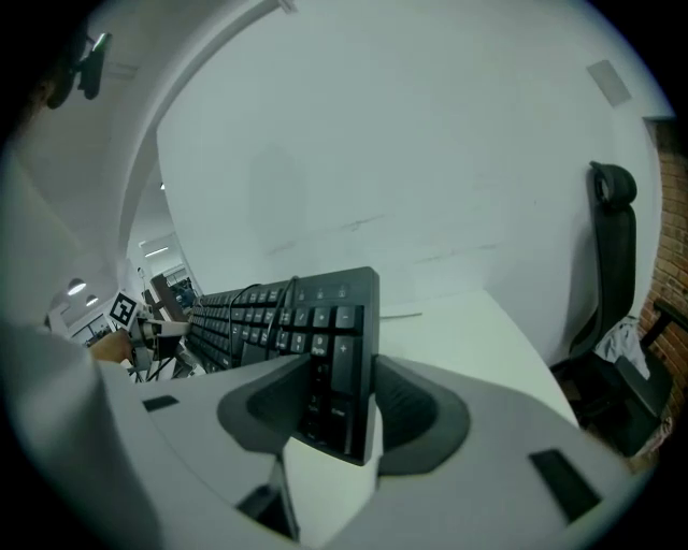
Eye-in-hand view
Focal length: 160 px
Which object, pixel [375, 310] or pixel [368, 136], has more distance to the camera?
(A) pixel [368, 136]
(B) pixel [375, 310]
-> (A) pixel [368, 136]
What's farther from the viewpoint: pixel [209, 272] or pixel [485, 366]?
(A) pixel [209, 272]
(B) pixel [485, 366]
-> (A) pixel [209, 272]
Need the closer of pixel [195, 252] and pixel [350, 363] to the camera.
(A) pixel [195, 252]
(B) pixel [350, 363]
-> (B) pixel [350, 363]
what is distance between pixel [485, 366] and pixel [375, 310]
(A) 31.4 cm
(B) 65.4 cm
-> (A) 31.4 cm
Please tell me the depth of pixel [289, 298] as seen from the camera.
(A) 6.5 cm
(B) 13.5 cm
(C) 28.3 cm
(D) 59.1 cm
-> (B) 13.5 cm
How far apart are pixel [195, 252] and pixel [289, 298] in real space, point to point?
(A) 20.1 cm
(B) 9.4 cm
(C) 42.9 cm
(D) 91.6 cm
-> (D) 91.6 cm
how far is pixel [350, 363] from pixel [209, 272] in real life
(A) 174.5 cm
(B) 92.2 cm
-> (B) 92.2 cm
